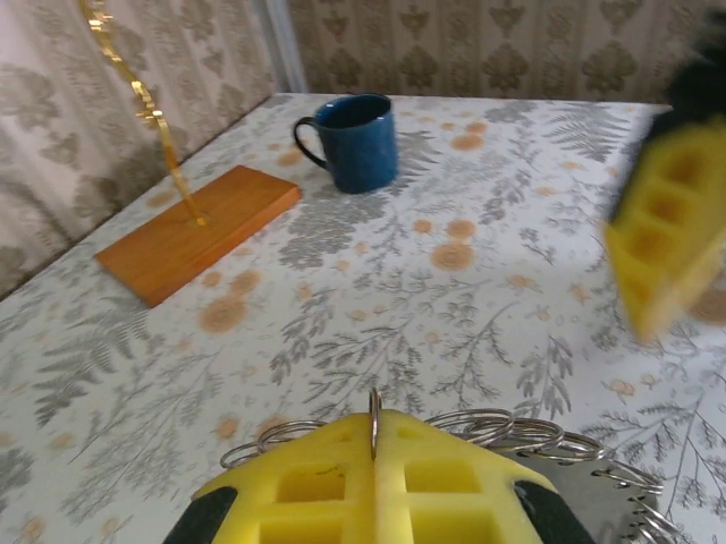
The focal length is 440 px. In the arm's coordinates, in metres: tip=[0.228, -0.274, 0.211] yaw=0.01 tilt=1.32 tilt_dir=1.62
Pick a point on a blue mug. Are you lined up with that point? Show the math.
Blue mug: pixel (371, 150)
Going straight down, the gripper lands: below the image
Gap right in the image ≈ -0.018 m
Gap up in the image ≈ 0.400 m
Image right, in the arm's axes = (cos(yaw), sin(yaw)) = (cos(0.01), sin(0.01)) = (1.000, 0.010)
Image up, in the arm's axes = (-sin(yaw), cos(yaw)) = (-0.010, 1.000)
Move = gap right * image right + gap up * image up = -0.018 * (1.000, 0.010) + 0.400 * (-0.010, 1.000) = (-0.022, 0.400) m
Goal = tip + move = (0.228, -0.274) + (-0.022, 0.400) = (0.206, 0.126) m
Length of the move = sqrt((-0.022)^2 + 0.400^2) = 0.401 m
Lined up (within 0.02 m)? 0.401 >= 0.02, so no
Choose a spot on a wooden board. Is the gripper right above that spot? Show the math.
Wooden board: pixel (170, 249)
Going straight down, the gripper lands: below the image
Gap right in the image ≈ -0.244 m
Gap up in the image ≈ 0.326 m
Image right, in the arm's axes = (cos(yaw), sin(yaw)) = (cos(0.01), sin(0.01)) = (1.000, 0.010)
Image up, in the arm's axes = (-sin(yaw), cos(yaw)) = (-0.010, 1.000)
Move = gap right * image right + gap up * image up = -0.244 * (1.000, 0.010) + 0.326 * (-0.010, 1.000) = (-0.247, 0.324) m
Goal = tip + move = (0.228, -0.274) + (-0.247, 0.324) = (-0.019, 0.050) m
Length of the move = sqrt((-0.247)^2 + 0.324^2) = 0.407 m
Lined up (within 0.02 m)? 0.407 >= 0.02, so no
